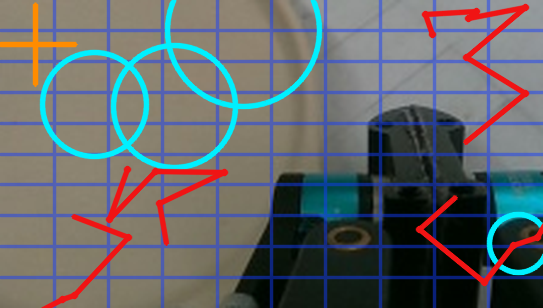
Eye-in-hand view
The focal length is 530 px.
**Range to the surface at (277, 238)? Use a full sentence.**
Looking through the camera, the surface at (277, 238) is about 7.9 cm away.

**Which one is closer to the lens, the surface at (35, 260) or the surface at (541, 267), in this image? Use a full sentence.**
Between the surface at (35, 260) and the surface at (541, 267), the one that comes first in depth is the surface at (541, 267).

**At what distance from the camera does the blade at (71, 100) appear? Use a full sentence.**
The distance between the lens and the blade at (71, 100) is 13.7 cm.

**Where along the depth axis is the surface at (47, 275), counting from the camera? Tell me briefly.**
The surface at (47, 275) is at a depth of 11.3 cm.

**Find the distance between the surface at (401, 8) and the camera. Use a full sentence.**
The image puts the surface at (401, 8) at a depth of 12.5 cm.

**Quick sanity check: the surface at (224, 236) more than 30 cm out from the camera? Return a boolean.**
false

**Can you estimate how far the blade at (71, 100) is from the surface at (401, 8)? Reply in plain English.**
Straight-line distance, the surface at (401, 8) to the blade at (71, 100): 8.4 cm.

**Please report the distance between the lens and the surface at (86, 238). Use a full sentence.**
In this image, the depth of the surface at (86, 238) is roughly 11.4 cm.

